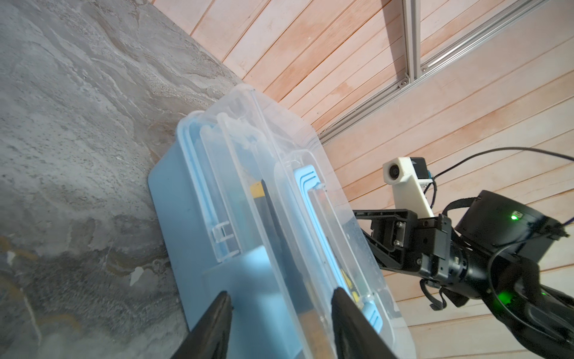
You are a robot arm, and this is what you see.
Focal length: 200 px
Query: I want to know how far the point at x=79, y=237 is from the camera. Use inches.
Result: The camera is 5.3 in from the point at x=79, y=237.
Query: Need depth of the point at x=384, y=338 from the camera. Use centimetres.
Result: 15.2 cm or so.
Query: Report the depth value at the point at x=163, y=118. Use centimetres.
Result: Looks like 23.4 cm.
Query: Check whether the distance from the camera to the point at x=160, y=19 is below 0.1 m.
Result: No.
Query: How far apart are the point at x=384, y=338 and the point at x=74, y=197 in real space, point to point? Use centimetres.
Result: My estimate is 24.5 cm.
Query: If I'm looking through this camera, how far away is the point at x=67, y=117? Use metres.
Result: 0.157 m, roughly.
